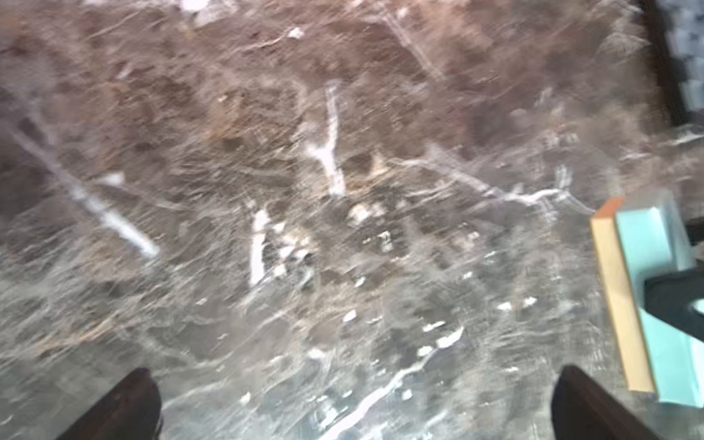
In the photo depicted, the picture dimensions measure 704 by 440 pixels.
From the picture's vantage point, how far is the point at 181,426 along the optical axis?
0.22 metres

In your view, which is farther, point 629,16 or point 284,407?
point 629,16

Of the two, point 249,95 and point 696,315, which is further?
point 249,95

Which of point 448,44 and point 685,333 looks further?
point 448,44

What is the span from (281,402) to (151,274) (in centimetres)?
9.4

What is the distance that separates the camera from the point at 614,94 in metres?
0.45

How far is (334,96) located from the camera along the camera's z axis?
282 millimetres

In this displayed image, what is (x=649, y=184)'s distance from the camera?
1.498 feet

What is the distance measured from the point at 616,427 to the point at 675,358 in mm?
136

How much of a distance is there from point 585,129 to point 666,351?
28.7cm

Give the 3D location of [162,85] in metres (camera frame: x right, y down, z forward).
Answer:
(-0.106, -0.071, 0.230)

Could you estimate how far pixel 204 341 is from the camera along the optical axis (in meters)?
0.23

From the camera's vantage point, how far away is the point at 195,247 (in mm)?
232

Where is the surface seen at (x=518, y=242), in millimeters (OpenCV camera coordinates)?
(133, 14, 350)

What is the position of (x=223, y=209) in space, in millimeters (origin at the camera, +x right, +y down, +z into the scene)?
(-72, -7, 241)

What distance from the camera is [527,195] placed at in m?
0.36

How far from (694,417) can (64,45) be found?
0.57 meters

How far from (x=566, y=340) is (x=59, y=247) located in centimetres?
35.3

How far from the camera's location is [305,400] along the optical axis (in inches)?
9.96

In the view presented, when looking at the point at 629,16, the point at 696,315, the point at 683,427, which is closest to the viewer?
the point at 696,315

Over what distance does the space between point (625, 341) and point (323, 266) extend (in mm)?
155

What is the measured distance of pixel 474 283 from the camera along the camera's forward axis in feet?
1.05

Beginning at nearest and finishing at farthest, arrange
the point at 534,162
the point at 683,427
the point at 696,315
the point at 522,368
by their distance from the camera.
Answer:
the point at 696,315 < the point at 522,368 < the point at 534,162 < the point at 683,427
